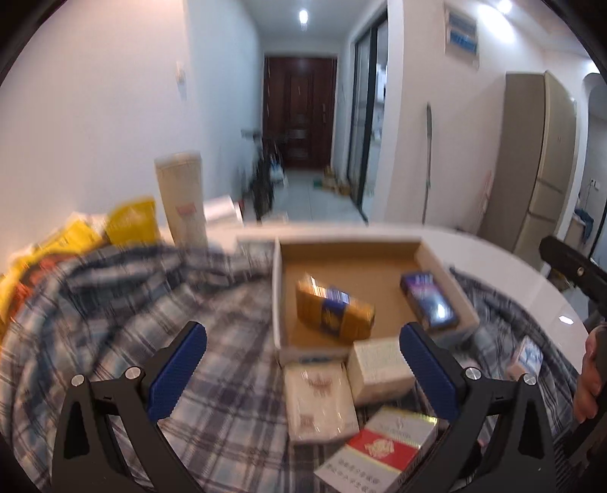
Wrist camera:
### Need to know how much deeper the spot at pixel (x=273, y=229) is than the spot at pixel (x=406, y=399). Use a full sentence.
Relative to the camera, the spot at pixel (x=273, y=229) is deeper than the spot at pixel (x=406, y=399) by 30.0 cm.

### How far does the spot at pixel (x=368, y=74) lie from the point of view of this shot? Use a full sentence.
Seen from the camera, the spot at pixel (x=368, y=74) lies at a depth of 181.1 cm.

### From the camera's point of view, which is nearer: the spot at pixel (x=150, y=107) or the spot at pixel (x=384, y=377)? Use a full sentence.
The spot at pixel (x=150, y=107) and the spot at pixel (x=384, y=377) differ in depth, and the closer of them is the spot at pixel (x=384, y=377).

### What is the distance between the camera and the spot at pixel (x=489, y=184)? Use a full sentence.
From the look of it, the spot at pixel (x=489, y=184) is 135.0 cm from the camera.

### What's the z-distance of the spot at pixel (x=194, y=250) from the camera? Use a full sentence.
In this image, the depth of the spot at pixel (x=194, y=250) is roughly 33.0 cm.

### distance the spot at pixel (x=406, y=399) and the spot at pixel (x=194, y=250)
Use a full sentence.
The spot at pixel (x=406, y=399) and the spot at pixel (x=194, y=250) are 34.2 cm apart.

